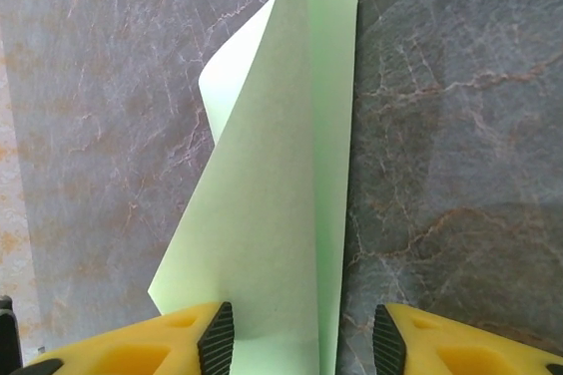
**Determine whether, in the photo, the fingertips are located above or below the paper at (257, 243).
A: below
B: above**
A

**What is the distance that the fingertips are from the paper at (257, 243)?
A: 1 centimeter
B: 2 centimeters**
B

